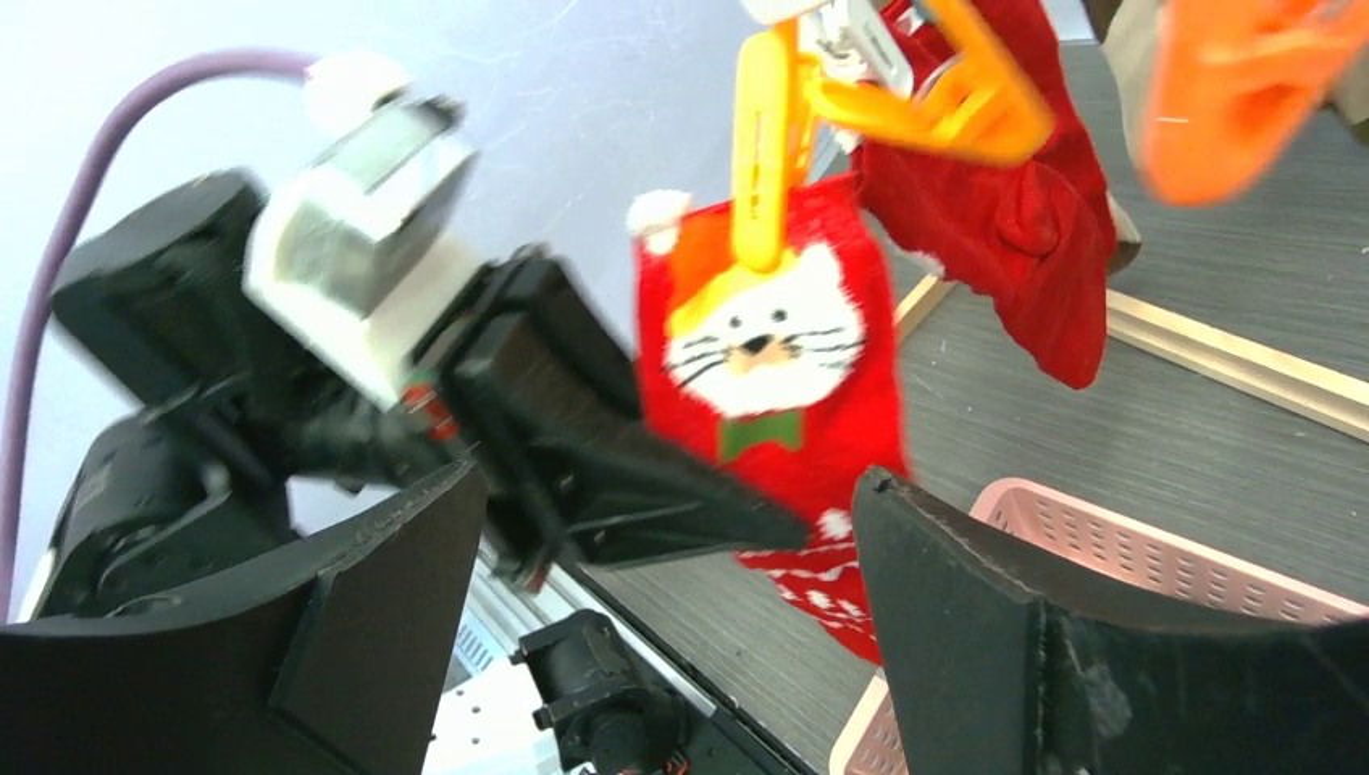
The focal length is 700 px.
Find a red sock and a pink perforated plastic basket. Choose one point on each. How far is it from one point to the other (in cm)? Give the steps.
Red sock: at (767, 380), depth: about 21.3 cm
Pink perforated plastic basket: at (1134, 552), depth: about 39.2 cm
Offset across the image: about 25.0 cm
Depth offset = 39.2 - 21.3 = 17.9 cm
Distance = sqrt(offset across the image^2 + depth offset^2) = sqrt(25.0^2 + 17.9^2) = 30.7 cm
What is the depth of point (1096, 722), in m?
0.064
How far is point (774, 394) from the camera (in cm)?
21.4
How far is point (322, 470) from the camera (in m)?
0.248
